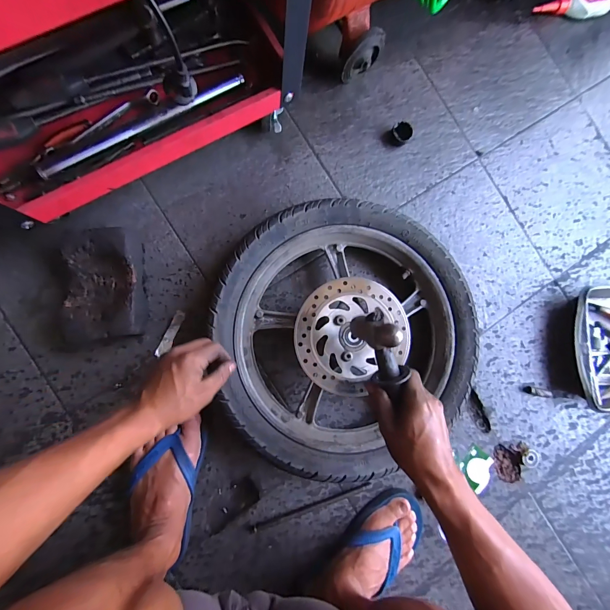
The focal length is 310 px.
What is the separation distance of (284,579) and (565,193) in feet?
3.061

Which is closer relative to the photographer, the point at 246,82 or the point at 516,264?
the point at 246,82

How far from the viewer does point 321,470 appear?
0.471 meters

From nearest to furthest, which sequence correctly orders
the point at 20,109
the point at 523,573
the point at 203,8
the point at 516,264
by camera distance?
the point at 523,573, the point at 20,109, the point at 203,8, the point at 516,264

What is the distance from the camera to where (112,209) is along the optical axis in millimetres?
518

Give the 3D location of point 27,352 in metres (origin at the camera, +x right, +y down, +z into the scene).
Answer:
(-0.447, 0.076, 0.493)

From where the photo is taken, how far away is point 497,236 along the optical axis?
620 millimetres

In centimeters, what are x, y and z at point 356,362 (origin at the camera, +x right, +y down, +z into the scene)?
(8.2, 9.0, 48.1)

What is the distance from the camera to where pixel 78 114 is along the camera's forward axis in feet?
1.495

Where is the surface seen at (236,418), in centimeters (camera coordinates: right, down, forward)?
(-10.2, 17.0, 45.7)

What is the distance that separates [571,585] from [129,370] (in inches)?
35.44

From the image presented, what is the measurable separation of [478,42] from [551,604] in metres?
0.925

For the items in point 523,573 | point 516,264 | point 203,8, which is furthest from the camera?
point 516,264

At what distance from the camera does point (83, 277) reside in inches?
19.05

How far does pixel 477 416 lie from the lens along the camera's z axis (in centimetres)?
59.2

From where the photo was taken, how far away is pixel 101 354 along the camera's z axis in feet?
1.647

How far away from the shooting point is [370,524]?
20.46 inches

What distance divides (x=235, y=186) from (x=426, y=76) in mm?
456

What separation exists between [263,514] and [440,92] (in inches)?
34.46

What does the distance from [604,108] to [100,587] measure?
1.139m

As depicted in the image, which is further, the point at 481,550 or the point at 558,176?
the point at 558,176

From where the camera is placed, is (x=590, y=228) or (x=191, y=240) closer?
(x=191, y=240)

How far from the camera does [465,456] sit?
1.875 ft
